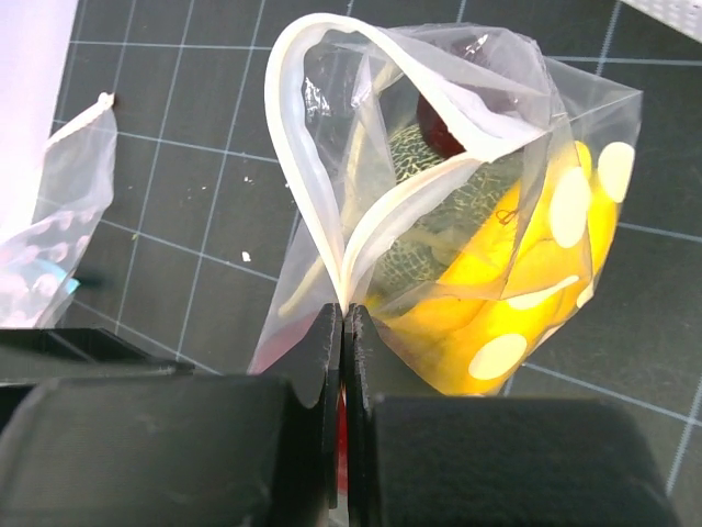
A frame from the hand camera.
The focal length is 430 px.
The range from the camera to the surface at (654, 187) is 27.3 cm.
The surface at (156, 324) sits 46.7 cm from the camera.
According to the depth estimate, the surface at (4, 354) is 17.2 cm from the camera.
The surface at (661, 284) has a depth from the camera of 26.9 cm.
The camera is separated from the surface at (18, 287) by 48.6 cm.
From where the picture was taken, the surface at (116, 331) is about 49.4 cm away.
